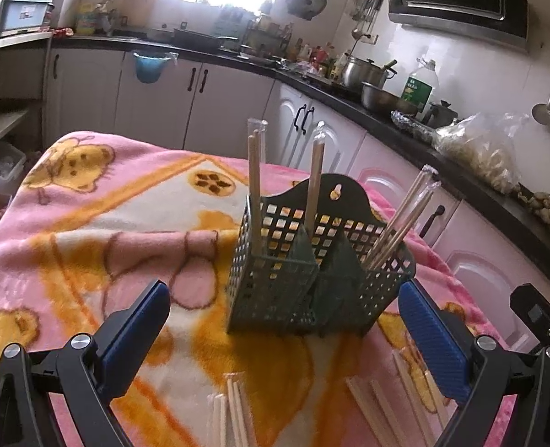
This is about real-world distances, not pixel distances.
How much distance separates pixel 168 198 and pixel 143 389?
0.990 feet

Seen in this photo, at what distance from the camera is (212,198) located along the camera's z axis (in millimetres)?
467

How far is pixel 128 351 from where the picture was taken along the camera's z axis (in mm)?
75

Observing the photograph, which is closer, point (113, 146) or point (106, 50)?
point (113, 146)

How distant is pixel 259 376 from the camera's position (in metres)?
0.242

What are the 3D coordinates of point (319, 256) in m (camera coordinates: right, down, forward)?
(0.052, 0.039, 0.329)

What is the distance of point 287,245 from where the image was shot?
31.0 centimetres

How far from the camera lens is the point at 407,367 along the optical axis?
289mm

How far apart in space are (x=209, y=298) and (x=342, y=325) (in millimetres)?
154

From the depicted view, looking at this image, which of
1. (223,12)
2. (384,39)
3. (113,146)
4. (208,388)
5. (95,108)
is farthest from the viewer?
(223,12)

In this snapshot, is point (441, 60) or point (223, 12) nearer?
point (441, 60)

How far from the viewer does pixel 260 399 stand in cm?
22.2

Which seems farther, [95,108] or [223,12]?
[223,12]

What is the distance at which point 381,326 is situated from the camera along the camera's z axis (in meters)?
0.339

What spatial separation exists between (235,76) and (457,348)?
1.520 meters

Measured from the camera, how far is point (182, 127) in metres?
1.409

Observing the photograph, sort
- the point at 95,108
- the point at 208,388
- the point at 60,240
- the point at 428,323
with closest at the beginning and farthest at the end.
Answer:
the point at 428,323 < the point at 208,388 < the point at 60,240 < the point at 95,108

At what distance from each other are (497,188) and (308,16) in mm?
1831

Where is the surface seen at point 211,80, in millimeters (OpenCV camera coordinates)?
(-335, -733, 1299)

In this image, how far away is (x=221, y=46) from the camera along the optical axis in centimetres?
143.8

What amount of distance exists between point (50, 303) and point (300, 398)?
0.267 m

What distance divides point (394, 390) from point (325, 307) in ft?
0.436

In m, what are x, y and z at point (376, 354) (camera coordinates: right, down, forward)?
(0.121, 0.160, 0.300)
